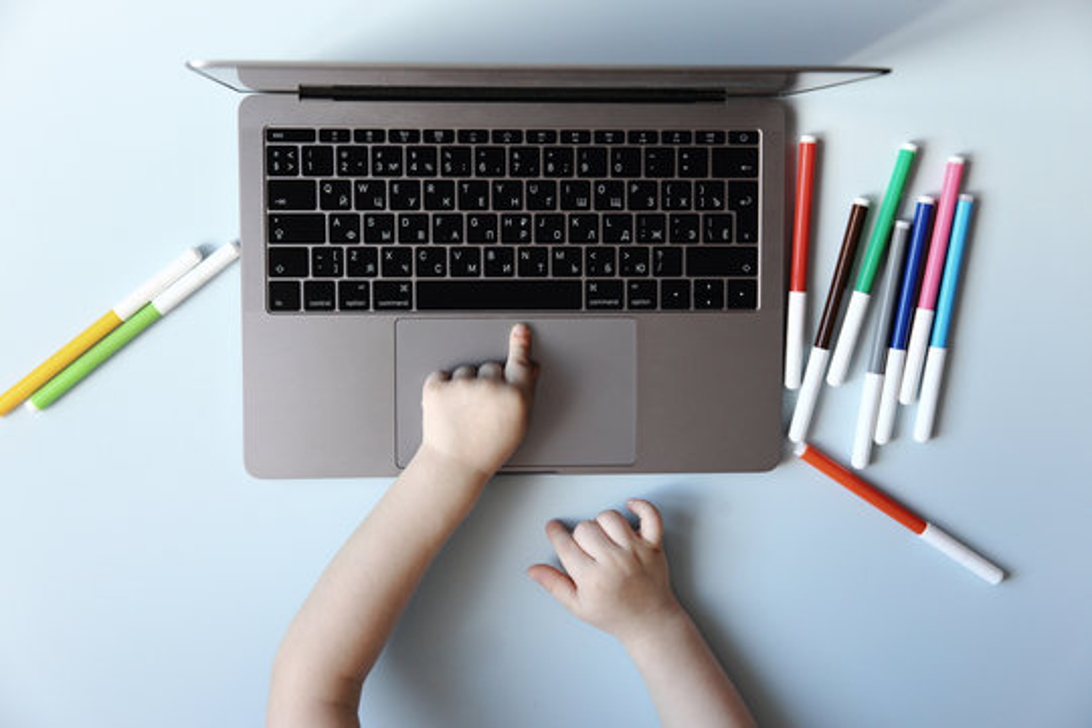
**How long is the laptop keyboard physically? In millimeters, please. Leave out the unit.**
273

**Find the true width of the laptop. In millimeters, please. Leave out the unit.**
299

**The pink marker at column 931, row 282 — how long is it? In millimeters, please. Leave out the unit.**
148

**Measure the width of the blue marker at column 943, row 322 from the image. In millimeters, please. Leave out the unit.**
10

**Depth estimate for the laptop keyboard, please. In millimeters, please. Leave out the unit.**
454

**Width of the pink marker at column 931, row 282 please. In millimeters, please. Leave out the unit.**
10

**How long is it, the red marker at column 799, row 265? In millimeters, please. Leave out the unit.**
147

